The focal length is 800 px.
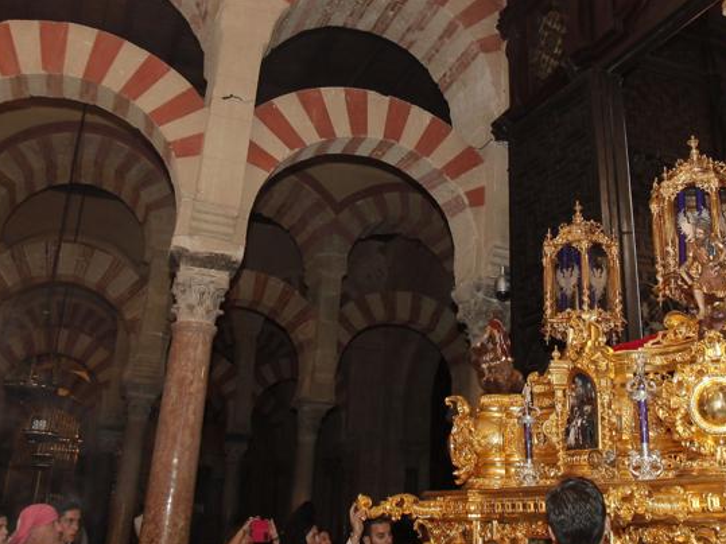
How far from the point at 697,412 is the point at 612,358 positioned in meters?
0.44

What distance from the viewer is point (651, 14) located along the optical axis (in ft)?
14.1

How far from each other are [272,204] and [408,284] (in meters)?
2.87

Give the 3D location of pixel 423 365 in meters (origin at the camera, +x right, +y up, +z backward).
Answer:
(0.91, -1.34, -11.73)

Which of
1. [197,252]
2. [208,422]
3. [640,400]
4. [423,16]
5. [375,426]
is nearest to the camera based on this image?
[640,400]

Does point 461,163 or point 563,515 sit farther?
point 461,163

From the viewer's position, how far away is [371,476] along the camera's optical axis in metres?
11.2

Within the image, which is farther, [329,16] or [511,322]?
[329,16]

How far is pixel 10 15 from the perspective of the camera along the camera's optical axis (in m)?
7.84

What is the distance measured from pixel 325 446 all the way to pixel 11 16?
8.53 metres

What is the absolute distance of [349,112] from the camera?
580 centimetres

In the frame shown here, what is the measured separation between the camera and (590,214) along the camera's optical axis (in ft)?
15.0

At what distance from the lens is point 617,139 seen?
4.62m

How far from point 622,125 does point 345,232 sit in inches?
195

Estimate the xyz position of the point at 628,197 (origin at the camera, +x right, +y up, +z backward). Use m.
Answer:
(1.53, 0.43, -4.47)

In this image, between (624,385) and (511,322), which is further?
(511,322)

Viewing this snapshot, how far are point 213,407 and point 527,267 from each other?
1124 cm

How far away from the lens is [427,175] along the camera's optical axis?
593 centimetres

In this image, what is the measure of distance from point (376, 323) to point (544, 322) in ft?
18.0

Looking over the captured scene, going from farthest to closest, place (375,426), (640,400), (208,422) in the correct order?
(208,422) → (375,426) → (640,400)

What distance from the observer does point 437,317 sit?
10270 millimetres

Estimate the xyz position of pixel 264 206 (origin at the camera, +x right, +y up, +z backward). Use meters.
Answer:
(-1.11, 0.77, -9.25)

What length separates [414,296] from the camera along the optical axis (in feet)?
33.5
